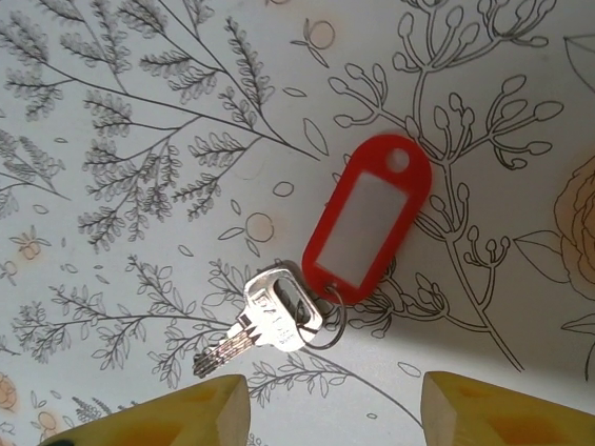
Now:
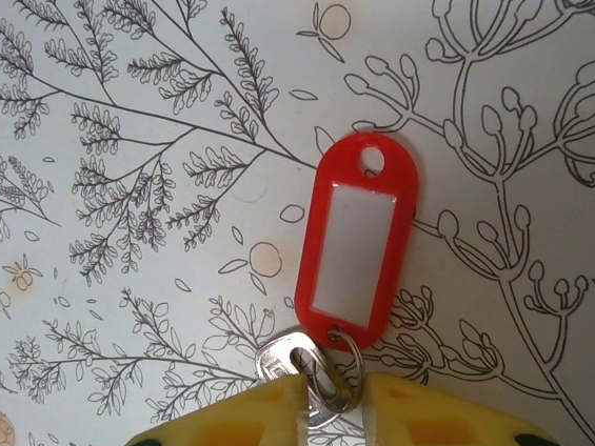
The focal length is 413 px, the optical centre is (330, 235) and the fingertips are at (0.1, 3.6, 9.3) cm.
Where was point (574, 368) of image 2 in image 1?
[499, 307]
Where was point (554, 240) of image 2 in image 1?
[486, 209]
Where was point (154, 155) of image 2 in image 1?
[162, 138]
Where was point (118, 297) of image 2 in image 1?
[124, 262]
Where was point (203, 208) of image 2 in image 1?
[206, 184]
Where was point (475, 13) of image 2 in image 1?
[430, 35]
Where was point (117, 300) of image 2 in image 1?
[123, 265]
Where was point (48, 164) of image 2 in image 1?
[60, 144]
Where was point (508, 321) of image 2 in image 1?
[452, 272]
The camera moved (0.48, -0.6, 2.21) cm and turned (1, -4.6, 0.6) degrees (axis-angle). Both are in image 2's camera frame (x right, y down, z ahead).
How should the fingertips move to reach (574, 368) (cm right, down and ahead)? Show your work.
In image 1: (499, 307)
Lens distortion: small
With the camera's turn undone = (499, 307) rotated by (-1, 4.6, -0.6) degrees = (541, 315)
Shift in y = 315 - 368 = -53 px
Pixels from centre = 315 - 235 = 80 px
Depth = (focal length * move down - pixels from centre * move ahead) / shift = (413 * (-0.6) - 80 * 2.21) / (-53) = (-247.8 - 176.8) / (-53) = -424.6 / (-53) = 8.0 cm
Right of the camera = (x - centre x) * depth / focal length = (574 - 330) * 8.0 / 413 = 4.7 cm
Down from the camera = (y - centre y) * depth / focal length = (368 - 235) * 8.0 / 413 = 2.6 cm
From the fingertips = (right, down, depth) - fingertips = (4.7, 2.6, 8.0) - (0.1, 3.6, 9.3) = (4.6, -1.0, -1.3) cm
Would the fingertips close on that exact spot? maybe
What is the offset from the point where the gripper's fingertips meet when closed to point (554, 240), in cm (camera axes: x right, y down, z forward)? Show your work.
In image 1: (486, 209)
Lens distortion: small
With the camera's turn undone = (486, 209) rotated by (-1, 4.6, -0.6) degrees = (525, 214)
Shift in x = 525 - 554 = -29 px
Pixels from centre = 525 - 330 = 195 px
Depth = (focal length * move right - pixels from centre * move ahead) / shift = (413 * 0.48 - 195 * 2.21) / (-29) = (198.24 - 430.95) / (-29) = -232.71 / (-29) = 8.0 cm
Right of the camera = (x - centre x) * depth / focal length = (554 - 330) * 8.0 / 413 = 4.3 cm
Down from the camera = (y - centre y) * depth / focal length = (240 - 235) * 8.0 / 413 = 0.1 cm
From the fingertips = (right, down, depth) - fingertips = (4.3, 0.1, 8.0) - (0.1, 3.6, 9.3) = (4.2, -3.5, -1.3) cm
Would the fingertips close on that exact spot? no
